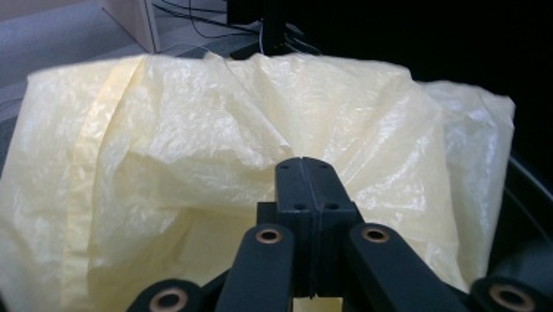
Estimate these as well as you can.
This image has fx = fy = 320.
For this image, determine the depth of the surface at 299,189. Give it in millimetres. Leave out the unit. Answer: 91
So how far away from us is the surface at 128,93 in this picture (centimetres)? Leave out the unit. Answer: 15.5
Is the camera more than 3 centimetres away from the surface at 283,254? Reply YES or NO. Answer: YES
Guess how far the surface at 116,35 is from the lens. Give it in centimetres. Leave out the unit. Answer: 167.9
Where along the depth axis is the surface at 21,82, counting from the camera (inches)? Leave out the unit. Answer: 54.9
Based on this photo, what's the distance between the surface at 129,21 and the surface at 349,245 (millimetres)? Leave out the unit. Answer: 1844
